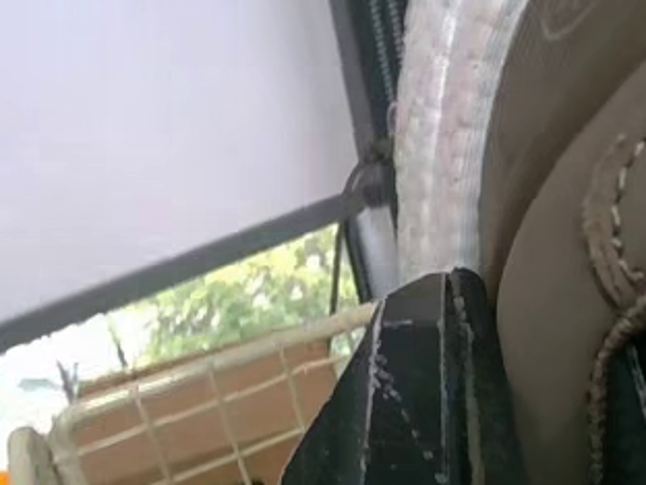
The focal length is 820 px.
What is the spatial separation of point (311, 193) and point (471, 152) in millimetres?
651

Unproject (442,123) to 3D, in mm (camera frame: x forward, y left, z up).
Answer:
(108, -16, 16)

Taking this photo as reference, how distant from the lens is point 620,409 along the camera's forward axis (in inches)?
2.49

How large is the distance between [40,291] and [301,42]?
0.961ft

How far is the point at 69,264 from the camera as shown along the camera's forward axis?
2.159 feet

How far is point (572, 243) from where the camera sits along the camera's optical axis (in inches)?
2.67

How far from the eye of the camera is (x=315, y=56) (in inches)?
28.81

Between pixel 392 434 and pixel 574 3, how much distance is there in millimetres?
60

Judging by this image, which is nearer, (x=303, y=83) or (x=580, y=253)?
(x=580, y=253)

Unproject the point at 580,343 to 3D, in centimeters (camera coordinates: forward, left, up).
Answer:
(6.6, -2.1, -0.8)

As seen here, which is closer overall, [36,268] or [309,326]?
[309,326]

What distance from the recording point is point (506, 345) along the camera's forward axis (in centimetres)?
7.2

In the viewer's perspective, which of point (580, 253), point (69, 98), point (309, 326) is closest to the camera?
point (580, 253)

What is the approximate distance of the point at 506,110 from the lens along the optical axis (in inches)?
4.00

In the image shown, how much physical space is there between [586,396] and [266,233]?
2.208ft

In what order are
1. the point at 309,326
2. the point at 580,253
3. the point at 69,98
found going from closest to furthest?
the point at 580,253 < the point at 309,326 < the point at 69,98

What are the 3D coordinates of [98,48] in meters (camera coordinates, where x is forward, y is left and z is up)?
(0.647, 0.166, 0.146)

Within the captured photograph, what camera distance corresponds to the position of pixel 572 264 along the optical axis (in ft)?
0.221

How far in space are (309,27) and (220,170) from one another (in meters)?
0.147

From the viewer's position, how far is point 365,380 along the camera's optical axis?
0.222ft

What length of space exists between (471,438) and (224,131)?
0.656m

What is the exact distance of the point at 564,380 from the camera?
67 millimetres
